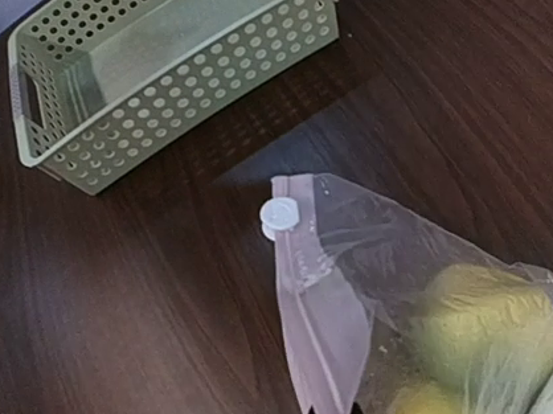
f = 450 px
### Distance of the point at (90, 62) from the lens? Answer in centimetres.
46.1

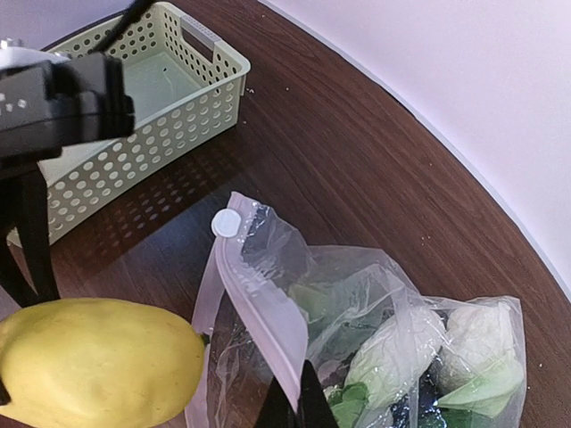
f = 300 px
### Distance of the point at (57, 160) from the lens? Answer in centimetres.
27.6

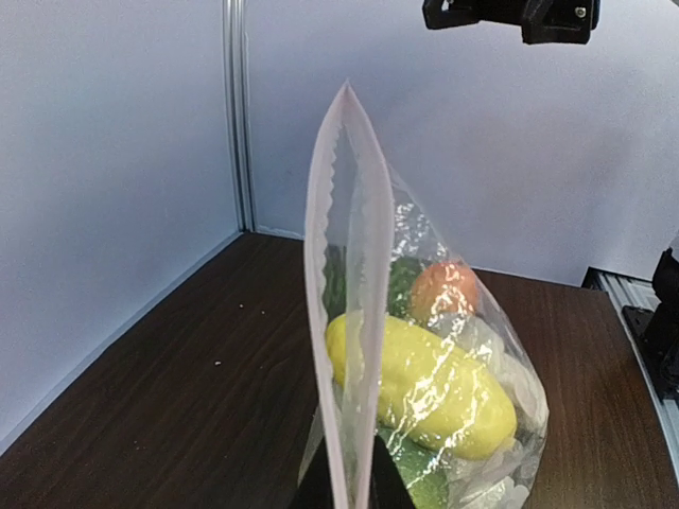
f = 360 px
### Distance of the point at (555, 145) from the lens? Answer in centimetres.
50.6

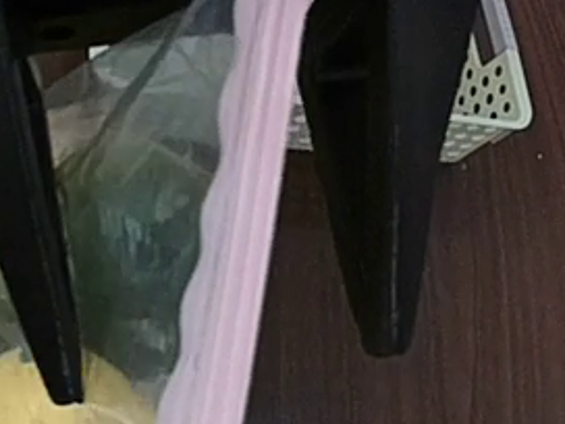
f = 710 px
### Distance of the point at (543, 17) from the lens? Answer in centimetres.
63.5

